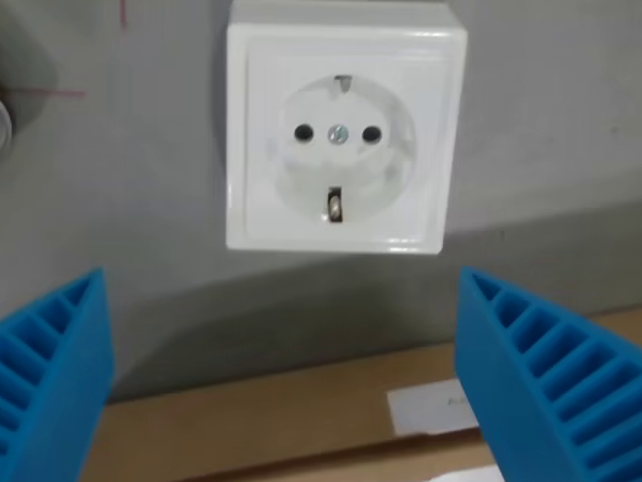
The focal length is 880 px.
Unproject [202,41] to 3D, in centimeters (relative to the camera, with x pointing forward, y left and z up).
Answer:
(27.1, 3.6, 6.0)

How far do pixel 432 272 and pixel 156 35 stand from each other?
118 millimetres

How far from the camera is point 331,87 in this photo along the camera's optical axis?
0.796ft

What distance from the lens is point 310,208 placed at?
244mm

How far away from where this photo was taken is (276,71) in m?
0.23

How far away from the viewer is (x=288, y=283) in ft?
0.99

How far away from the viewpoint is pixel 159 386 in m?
0.31

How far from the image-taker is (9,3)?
26.5cm

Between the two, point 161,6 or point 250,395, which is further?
point 250,395

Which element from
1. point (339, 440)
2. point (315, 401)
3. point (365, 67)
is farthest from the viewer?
point (315, 401)

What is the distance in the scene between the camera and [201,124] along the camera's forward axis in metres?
0.28

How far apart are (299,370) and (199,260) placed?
54 mm

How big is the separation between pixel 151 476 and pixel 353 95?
12.9 centimetres

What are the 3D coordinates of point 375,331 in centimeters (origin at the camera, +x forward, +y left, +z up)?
(30.9, -1.9, -3.2)

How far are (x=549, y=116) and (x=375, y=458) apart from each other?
0.12 m

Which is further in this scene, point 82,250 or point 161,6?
point 82,250

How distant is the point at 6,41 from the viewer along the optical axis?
0.27 metres

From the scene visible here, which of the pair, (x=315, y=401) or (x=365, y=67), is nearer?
(x=365, y=67)

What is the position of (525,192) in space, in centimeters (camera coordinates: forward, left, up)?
(29.3, -6.6, 1.6)

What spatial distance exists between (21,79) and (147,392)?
0.12m

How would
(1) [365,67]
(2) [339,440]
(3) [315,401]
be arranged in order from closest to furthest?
(1) [365,67] < (2) [339,440] < (3) [315,401]

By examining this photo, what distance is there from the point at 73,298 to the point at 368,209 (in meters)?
0.12

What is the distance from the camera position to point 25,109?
0.906 feet
